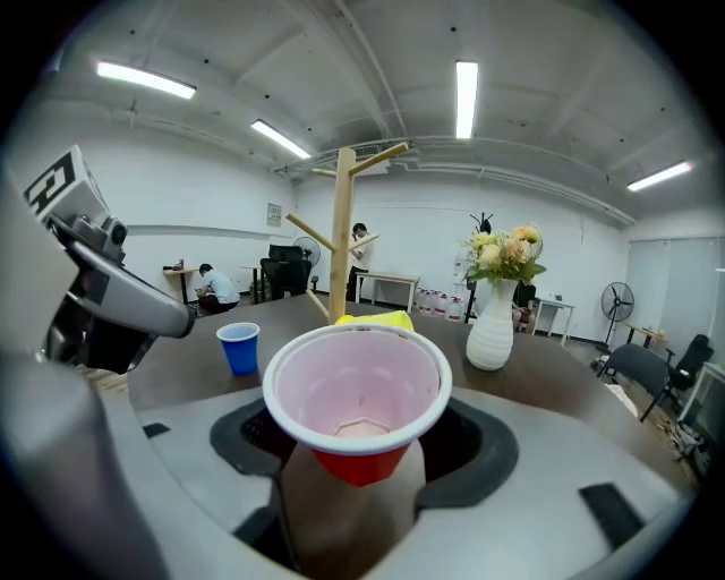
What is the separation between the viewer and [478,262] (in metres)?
0.33

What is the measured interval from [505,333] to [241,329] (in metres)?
0.51

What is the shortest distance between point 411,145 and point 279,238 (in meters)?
3.50

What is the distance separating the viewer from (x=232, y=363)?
0.773 ft

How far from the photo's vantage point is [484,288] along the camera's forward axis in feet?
8.82

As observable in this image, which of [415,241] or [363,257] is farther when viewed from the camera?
[415,241]

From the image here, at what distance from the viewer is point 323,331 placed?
10.7 cm

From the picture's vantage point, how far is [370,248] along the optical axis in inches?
109.90

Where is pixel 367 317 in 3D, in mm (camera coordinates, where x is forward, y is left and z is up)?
(191, -6, -23)

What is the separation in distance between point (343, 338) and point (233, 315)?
583 mm

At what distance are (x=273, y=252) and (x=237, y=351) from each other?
4.879ft

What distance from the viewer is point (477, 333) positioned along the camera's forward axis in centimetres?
32.4

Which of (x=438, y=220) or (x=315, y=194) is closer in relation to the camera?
(x=438, y=220)

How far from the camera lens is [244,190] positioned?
276.4cm

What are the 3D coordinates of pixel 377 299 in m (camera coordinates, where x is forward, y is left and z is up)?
(3.741, -0.345, -0.056)

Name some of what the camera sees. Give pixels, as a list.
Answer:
- red cup (356, 397)

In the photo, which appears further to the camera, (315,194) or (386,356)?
(315,194)

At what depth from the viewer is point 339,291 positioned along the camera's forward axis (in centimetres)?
20.2
